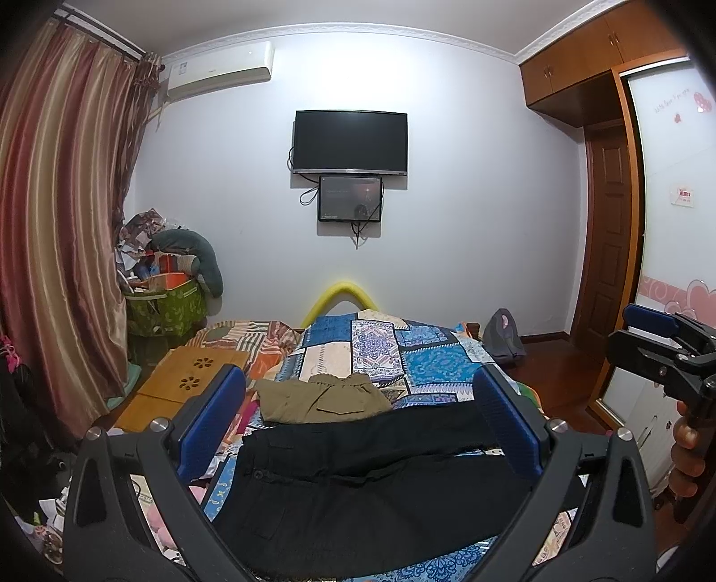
Query: how far away is point (130, 374) from the camera in this shot
No need to be exact. Tell me briefly.
Result: Roughly 1.3 meters.
Query: how far away is point (317, 306) from the camera in this shot
No need to be exact. Tell me briefly.
Result: Roughly 1.9 meters.
Query: how far away is point (405, 119) from the camera in this shot
No need to be exact. Tell me briefly.
Result: Roughly 1.6 meters.
Query: how far away is point (340, 194) from the camera in this shot
No need to be exact. Tell me briefly.
Result: Roughly 1.7 meters.
Query: how far away is point (492, 291) from the camera in this shot
No need to be exact. Tell me briefly.
Result: Roughly 2.0 meters.
Query: how far away is point (375, 515) from the camera in this shot
No need to be exact. Tell me briefly.
Result: Roughly 0.3 meters.
